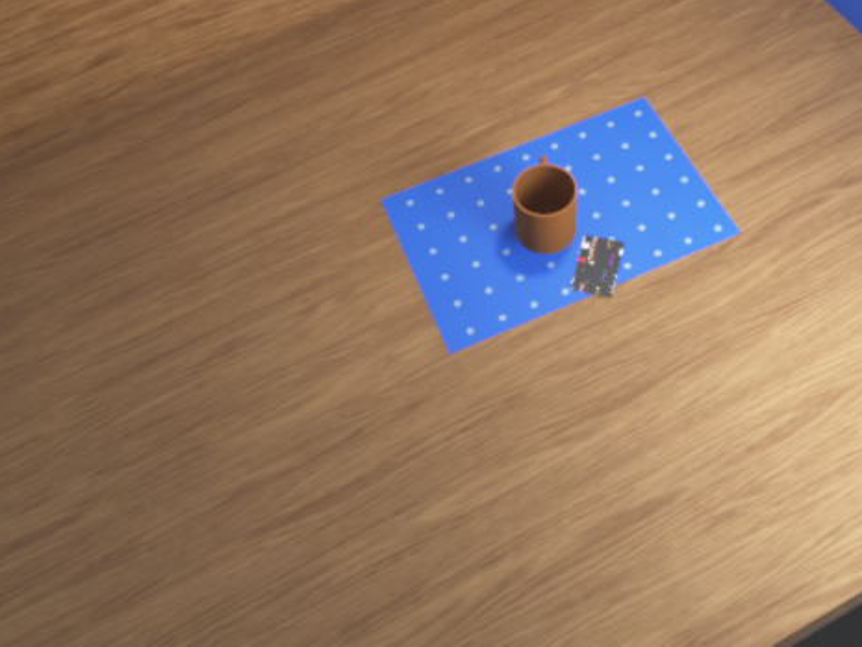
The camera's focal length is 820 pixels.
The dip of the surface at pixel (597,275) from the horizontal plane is 0 deg.
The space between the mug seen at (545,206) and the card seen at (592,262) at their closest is 11 millimetres.
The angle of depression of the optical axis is 61 deg.
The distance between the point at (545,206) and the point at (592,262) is 106 millimetres.
